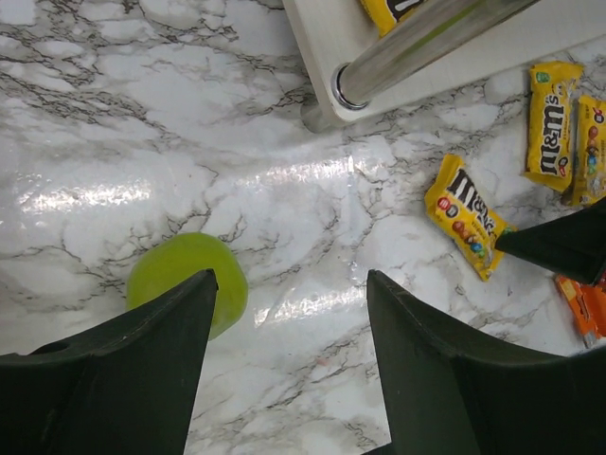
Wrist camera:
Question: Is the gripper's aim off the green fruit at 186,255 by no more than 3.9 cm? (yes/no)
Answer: No

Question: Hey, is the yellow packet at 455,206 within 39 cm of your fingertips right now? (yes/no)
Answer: Yes

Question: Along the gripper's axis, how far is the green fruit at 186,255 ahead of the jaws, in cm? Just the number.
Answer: 4.6

